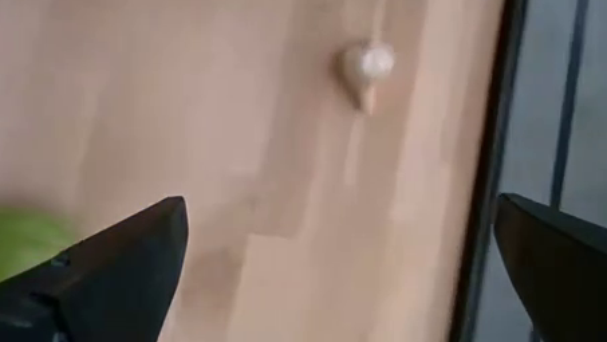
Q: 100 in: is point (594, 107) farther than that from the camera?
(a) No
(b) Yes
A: a
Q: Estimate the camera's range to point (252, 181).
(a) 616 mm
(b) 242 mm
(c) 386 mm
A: c
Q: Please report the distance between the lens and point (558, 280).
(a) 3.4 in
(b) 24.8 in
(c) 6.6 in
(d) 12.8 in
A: a
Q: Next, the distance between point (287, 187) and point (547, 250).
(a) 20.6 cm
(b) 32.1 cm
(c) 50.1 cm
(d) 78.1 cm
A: b
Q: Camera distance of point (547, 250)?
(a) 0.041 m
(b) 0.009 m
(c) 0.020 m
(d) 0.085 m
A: d
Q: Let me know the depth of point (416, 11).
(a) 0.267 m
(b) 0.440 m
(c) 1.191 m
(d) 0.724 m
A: b
